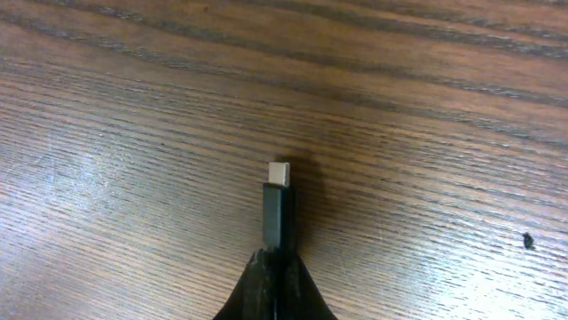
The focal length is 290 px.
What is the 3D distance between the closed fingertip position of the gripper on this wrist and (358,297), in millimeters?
29

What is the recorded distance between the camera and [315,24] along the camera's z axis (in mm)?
80

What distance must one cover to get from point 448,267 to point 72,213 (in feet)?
0.465

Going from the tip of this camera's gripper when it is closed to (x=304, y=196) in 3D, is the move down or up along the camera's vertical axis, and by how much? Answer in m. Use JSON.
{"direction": "up", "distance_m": 0.023}

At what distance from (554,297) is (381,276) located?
47 millimetres

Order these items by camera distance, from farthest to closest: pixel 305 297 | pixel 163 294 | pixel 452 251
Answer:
pixel 163 294, pixel 452 251, pixel 305 297

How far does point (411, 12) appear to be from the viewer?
2.93 inches

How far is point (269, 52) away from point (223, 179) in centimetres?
4.4

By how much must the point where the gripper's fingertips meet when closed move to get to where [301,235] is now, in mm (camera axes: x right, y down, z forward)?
(7, -9, 1)

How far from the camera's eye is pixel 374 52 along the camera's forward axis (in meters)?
0.079

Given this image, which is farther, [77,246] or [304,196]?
[77,246]

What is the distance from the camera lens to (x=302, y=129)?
8.8 cm

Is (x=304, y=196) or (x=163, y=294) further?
(x=163, y=294)

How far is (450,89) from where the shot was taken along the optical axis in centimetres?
7.6

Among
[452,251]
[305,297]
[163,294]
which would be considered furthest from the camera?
[163,294]

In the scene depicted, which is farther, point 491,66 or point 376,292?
point 376,292

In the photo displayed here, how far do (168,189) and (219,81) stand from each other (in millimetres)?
44

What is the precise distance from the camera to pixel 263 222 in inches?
3.58

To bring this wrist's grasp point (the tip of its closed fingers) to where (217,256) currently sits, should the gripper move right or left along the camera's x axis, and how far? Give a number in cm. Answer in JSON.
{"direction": "left", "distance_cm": 2.3}

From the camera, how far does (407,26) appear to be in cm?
7.5

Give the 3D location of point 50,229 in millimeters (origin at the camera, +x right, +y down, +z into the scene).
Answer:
(-100, 31, 123)

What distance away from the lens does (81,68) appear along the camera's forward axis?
10.1 centimetres

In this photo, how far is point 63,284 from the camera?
0.425ft

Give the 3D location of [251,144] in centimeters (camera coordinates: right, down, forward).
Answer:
(-1.0, -0.5, 9.3)

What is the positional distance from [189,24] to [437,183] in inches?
3.47

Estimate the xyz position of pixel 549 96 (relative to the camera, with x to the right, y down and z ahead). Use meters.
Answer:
(0.067, -0.016, 0.072)
